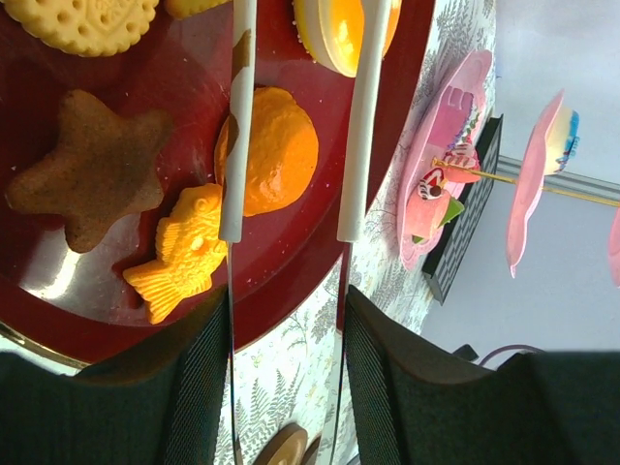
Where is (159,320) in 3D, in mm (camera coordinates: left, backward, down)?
(64, -174, 37)

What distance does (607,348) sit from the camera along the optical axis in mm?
863

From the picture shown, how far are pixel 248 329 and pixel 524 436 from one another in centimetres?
20.1

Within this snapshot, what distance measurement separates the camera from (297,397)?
0.402m

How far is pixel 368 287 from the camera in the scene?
0.471 metres

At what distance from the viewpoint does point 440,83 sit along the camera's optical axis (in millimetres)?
437

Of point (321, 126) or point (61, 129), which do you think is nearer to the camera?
point (61, 129)

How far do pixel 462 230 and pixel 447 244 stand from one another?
128 millimetres

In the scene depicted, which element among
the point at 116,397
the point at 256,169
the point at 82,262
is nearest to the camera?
the point at 116,397

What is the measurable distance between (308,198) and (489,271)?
0.827m

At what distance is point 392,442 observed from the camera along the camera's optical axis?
0.221ft

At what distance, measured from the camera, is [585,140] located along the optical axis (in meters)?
0.743

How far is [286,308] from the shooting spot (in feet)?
0.822

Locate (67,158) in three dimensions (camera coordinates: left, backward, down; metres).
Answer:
(0.065, -0.109, -0.020)

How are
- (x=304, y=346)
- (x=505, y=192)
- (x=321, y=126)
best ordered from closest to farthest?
(x=321, y=126) < (x=304, y=346) < (x=505, y=192)

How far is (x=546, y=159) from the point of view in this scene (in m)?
0.365

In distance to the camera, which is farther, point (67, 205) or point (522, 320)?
point (522, 320)

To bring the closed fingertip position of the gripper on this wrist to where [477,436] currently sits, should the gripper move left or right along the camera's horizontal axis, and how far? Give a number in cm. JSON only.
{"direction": "right", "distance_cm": 2.6}

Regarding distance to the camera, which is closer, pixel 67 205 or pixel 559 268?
pixel 67 205

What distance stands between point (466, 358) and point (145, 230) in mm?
463

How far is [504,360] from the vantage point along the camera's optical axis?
0.931 m

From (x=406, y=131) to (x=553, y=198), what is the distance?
71.9 cm

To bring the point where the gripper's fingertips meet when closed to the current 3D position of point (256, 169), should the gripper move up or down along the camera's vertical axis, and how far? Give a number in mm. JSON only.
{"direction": "up", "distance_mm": 48}

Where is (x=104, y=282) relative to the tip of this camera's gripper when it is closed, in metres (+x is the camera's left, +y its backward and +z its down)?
(0.071, -0.007, -0.001)

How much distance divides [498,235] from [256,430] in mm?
819

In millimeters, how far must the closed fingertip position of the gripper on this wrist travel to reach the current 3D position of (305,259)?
131

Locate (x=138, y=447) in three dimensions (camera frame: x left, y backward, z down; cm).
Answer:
(2.4, -5.7, 3.0)
